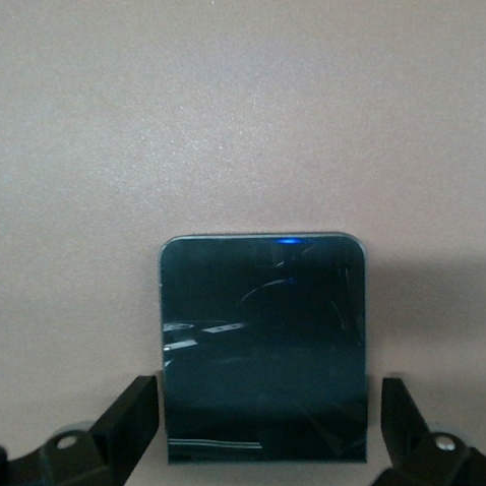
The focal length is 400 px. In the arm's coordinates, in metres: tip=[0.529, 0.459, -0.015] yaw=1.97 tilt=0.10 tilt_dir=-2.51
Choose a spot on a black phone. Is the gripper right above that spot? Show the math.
Black phone: at (263, 346)
Spot straight below the gripper: (273, 388)
Error right in the picture: about 0.000 m
Error up in the picture: about 0.025 m
Picture right, in the arm's axes = (cos(yaw), sin(yaw)) = (cos(1.97), sin(1.97)) = (-0.389, 0.921)
Picture up, in the arm's axes = (-sin(yaw), cos(yaw)) = (-0.921, -0.389)
Move = error right * picture right + error up * picture up = 0.000 * (-0.389, 0.921) + 0.025 * (-0.921, -0.389) = (-0.023, -0.010) m
New position = tip + move = (0.529, 0.459) + (-0.023, -0.010) = (0.506, 0.449) m
Length of the move = sqrt((-0.023)^2 + (-0.010)^2) = 0.025 m
Lined up (within 0.02 m)? 0.025 >= 0.02, so no
